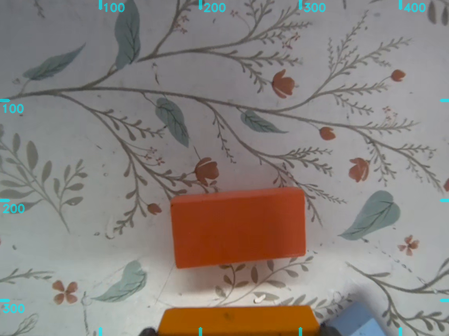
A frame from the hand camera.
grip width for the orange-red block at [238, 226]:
31 mm
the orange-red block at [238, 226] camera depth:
118 mm
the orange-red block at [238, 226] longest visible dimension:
59 mm
